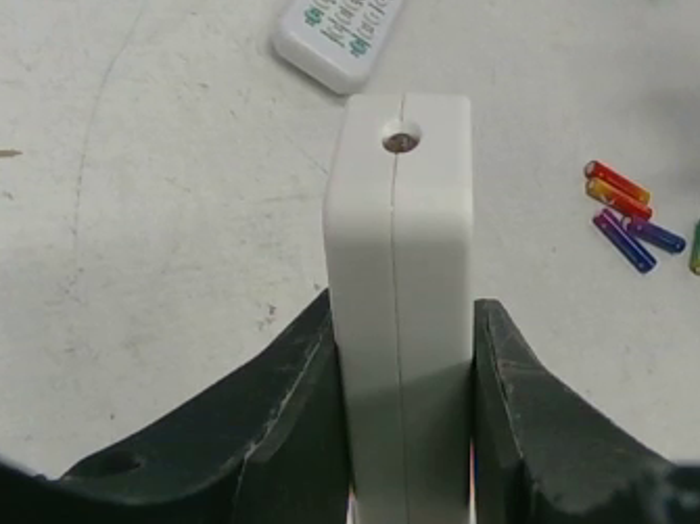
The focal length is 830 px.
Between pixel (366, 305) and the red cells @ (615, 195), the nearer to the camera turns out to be pixel (366, 305).
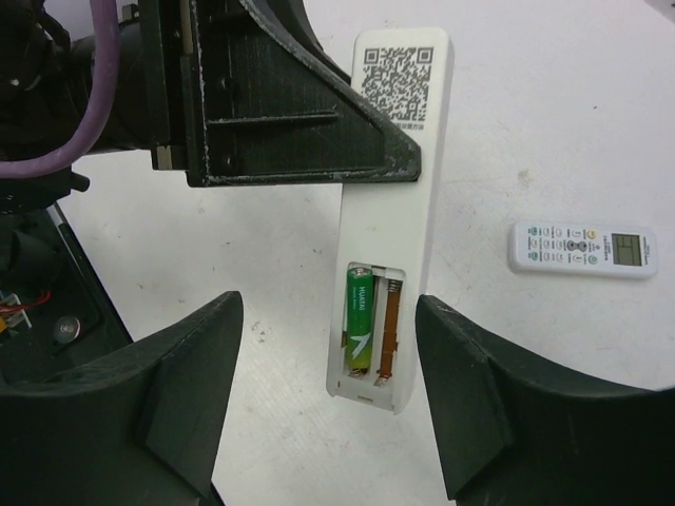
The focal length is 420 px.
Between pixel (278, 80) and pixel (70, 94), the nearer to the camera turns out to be pixel (278, 80).
